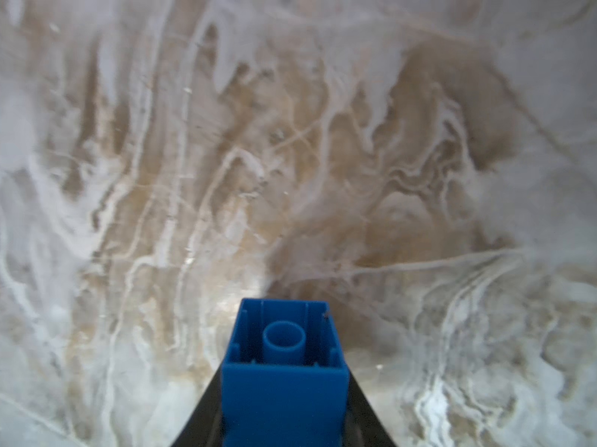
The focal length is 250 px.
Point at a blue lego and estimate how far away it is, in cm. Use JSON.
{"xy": [284, 368], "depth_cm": 6.5}
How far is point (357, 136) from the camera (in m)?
0.088
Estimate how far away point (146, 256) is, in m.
0.116
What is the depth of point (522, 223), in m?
0.083
